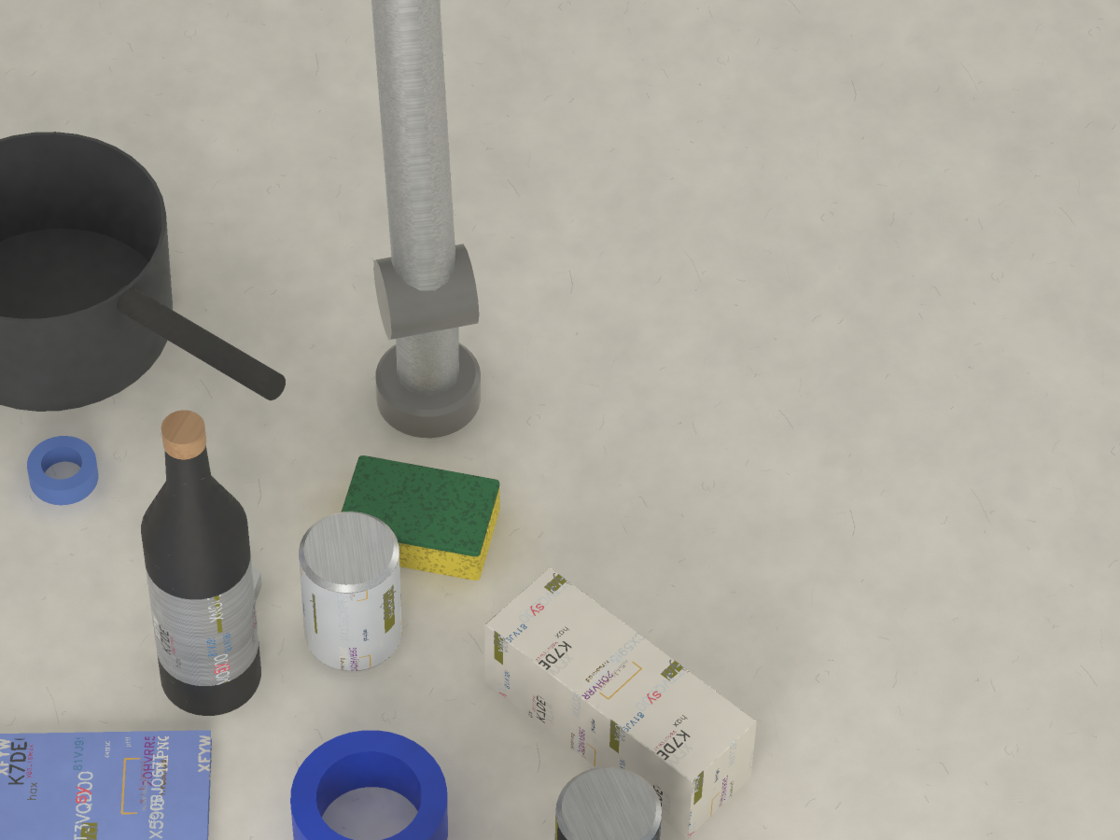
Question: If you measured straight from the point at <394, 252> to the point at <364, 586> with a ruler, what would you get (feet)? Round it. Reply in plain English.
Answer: From the point at <394, 252> to the point at <364, 586> it is 1 foot.

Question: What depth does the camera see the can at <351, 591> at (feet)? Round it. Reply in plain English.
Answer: The can at <351, 591> appears at a camera distance of 8 feet.

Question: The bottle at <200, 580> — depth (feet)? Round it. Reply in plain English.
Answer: The estimated depth of the bottle at <200, 580> from the camera is 8 feet.

